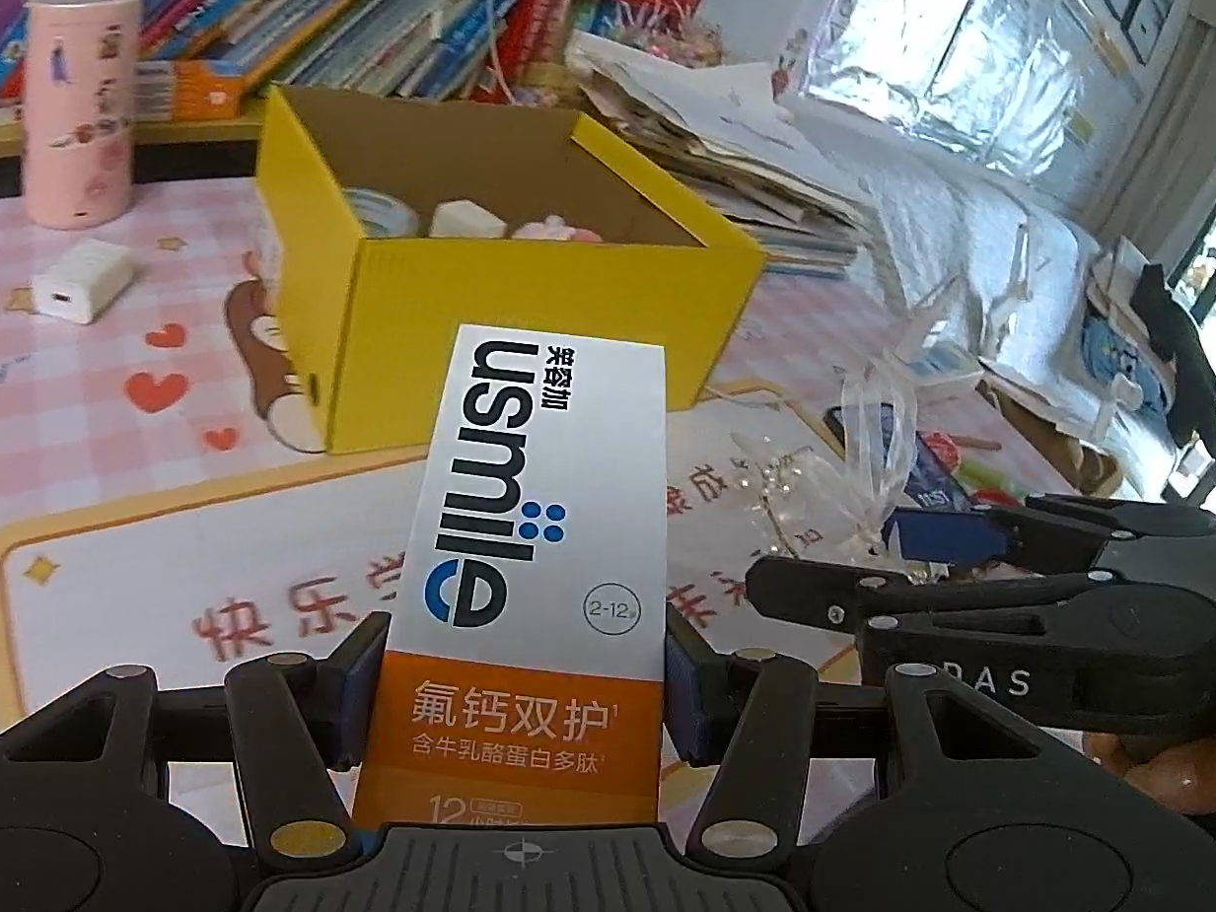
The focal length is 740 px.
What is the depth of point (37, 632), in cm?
23.1
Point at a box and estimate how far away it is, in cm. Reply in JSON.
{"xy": [368, 315], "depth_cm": 29.9}
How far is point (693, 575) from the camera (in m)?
0.360
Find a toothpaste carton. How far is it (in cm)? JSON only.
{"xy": [516, 706], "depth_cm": 11.9}
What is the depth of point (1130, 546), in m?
0.156
